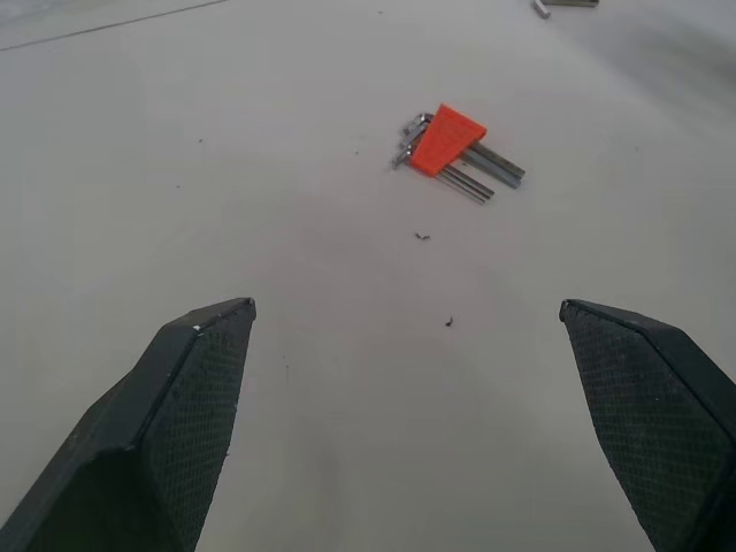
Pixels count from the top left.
How much farther away does the holder at [449, 142] sit than pixel [221, 447]? Answer in inches. Answer in JSON.
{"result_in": 6.1}
I want to know how far pixel [439, 102] is from the camera. Answer in inches. Answer in JSON.
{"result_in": 10.4}
How much distance separates the camera from pixel [447, 319]? Answer in inches. Answer in JSON.
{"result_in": 6.9}
How far does pixel [455, 236] lie from the point of view of this shot? Answer in inches. Answer in JSON.
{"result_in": 8.3}
Would you say pixel [245, 320] is behind pixel [176, 23], depth-wise, from the camera's view? Answer in JSON.
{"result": false}
Distance of pixel [188, 414] from the lens? Answer in inches. Answer in JSON.
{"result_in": 2.7}
Can you measure pixel [245, 320] to the holder at [449, 142]? Answer in inches. Answer in JSON.
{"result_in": 6.9}
